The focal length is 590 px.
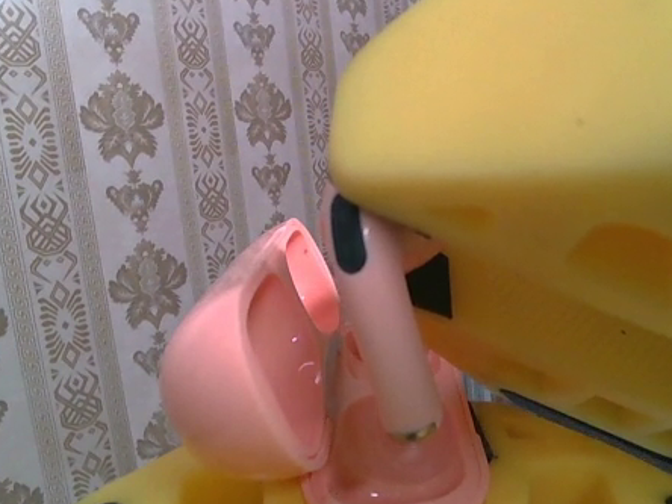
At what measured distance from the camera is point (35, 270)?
440 mm

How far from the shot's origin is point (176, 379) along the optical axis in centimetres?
6.0

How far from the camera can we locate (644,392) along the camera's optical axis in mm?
69

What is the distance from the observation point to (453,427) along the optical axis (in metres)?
0.07

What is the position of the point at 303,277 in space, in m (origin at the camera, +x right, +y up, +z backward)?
(-0.005, -0.004, -0.102)

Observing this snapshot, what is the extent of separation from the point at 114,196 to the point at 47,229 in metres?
0.06

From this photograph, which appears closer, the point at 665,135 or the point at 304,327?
the point at 665,135

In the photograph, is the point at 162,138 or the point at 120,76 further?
the point at 162,138

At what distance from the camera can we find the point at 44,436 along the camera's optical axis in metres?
0.45

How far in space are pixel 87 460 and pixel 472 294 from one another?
47.9 centimetres

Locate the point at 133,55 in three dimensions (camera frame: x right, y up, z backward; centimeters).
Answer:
(-16.1, 15.8, -47.6)

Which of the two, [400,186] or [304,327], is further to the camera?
[304,327]

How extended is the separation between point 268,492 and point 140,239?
45.6 cm

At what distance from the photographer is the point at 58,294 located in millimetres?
452

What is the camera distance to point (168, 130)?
50.3cm

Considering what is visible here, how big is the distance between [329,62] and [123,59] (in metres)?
0.23

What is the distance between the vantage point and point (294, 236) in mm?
102
